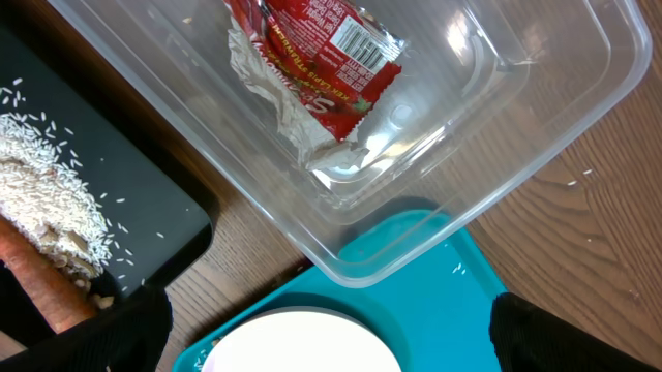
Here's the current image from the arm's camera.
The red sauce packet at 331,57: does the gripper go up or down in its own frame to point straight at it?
Up
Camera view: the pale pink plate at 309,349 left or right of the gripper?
Left
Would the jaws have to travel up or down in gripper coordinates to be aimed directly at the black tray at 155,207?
Down
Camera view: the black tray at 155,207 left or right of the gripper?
Left
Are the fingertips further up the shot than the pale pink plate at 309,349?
Yes
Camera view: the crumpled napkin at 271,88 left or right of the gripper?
Left
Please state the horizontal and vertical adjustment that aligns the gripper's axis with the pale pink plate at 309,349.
Left: 0.8 in, then down: 7.8 in
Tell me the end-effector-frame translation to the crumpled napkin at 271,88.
Left: 1.5 in, then up: 1.3 in, then forward: 6.0 in
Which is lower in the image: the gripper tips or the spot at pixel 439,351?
The spot at pixel 439,351
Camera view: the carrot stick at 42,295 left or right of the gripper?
Left
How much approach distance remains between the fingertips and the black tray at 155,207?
Approx. 6.4 in
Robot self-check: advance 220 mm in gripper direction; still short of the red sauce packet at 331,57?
No
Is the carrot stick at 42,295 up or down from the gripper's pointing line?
Down
